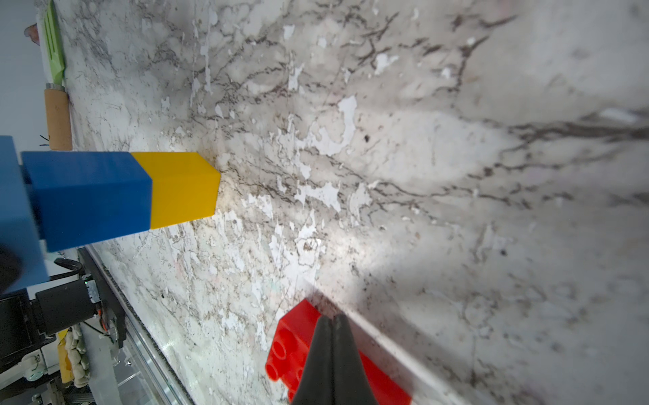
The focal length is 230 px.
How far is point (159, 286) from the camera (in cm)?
24.6
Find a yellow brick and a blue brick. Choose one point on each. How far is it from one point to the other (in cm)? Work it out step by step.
Yellow brick: at (186, 179), depth ≈ 13.4 cm
Blue brick: at (91, 187), depth ≈ 9.9 cm
Offset across the image ≈ 2.1 cm
Depth offset = 13.4 - 9.9 = 3.5 cm
Total distance = sqrt(offset across the image^2 + depth offset^2) = sqrt(2.1^2 + 3.5^2) = 4.1 cm
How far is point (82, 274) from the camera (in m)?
0.404
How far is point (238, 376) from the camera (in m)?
0.178
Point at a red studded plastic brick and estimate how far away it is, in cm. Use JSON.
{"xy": [296, 326], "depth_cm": 10.7}
